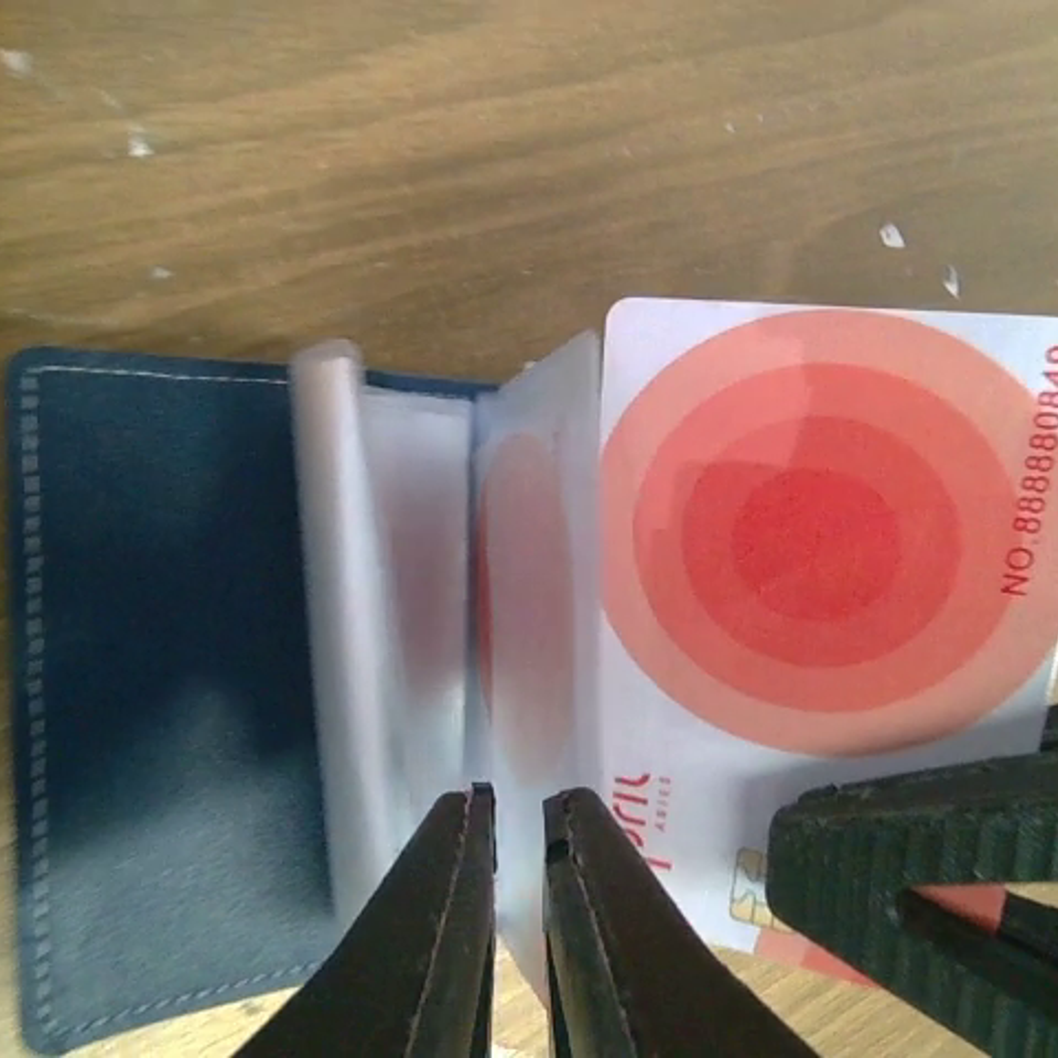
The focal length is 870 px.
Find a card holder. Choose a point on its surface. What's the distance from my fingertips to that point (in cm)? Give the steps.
Where the fingertips would meet: pixel (519, 848), depth: about 9.5 cm
Card holder: pixel (170, 814), depth: about 14.1 cm
Ahead = object depth - fingertip depth = 14.1 - 9.5 = 4.6 cm
Right of the fingertips: about -5.7 cm
Down from the fingertips: about 1.1 cm
Straight-line distance = sqrt(ahead^2 + right^2 + down^2) = sqrt(4.6^2 + (-5.7)^2 + 1.1^2) = 7.4 cm
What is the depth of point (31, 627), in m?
0.14
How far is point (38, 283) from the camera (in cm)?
13.8
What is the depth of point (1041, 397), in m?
0.09
